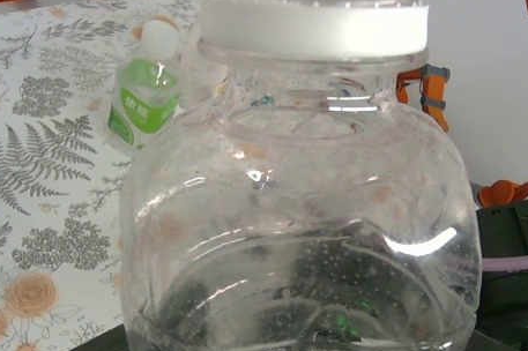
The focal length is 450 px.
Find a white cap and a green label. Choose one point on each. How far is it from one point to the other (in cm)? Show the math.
White cap: at (158, 44), depth ~ 41.2 cm
Green label: at (118, 125), depth ~ 48.6 cm
Offset in the image plane ~ 8.6 cm
Depth offset = 48.6 - 41.2 = 7.4 cm
Total distance = sqrt(offset in the image plane**2 + depth offset**2) = sqrt(8.6**2 + 7.4**2) = 11.3 cm
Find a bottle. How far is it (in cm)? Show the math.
Location: (146, 82)
Edge pixels: (115, 82), (178, 92)
Span in the image = sqrt((178 - 115)**2 + (92 - 82)**2) = 64 px
Real span ~ 6.1 cm
Depth = focal length * real span / span in the image = 450 * 6.1 / 64 = 42.9 cm
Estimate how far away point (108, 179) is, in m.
0.496
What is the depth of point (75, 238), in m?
0.450
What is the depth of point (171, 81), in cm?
45.0
